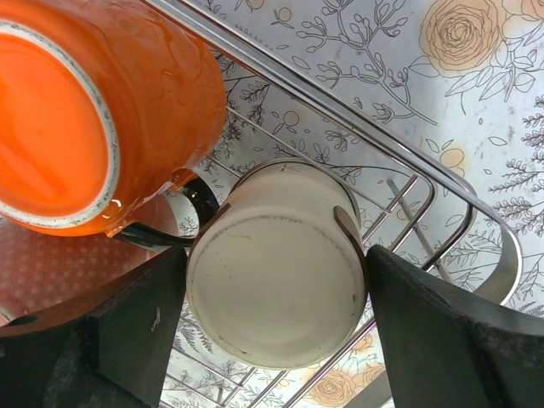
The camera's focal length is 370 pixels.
end effector tip to the upturned cream cup located at (275,293) distance:
0.024 m
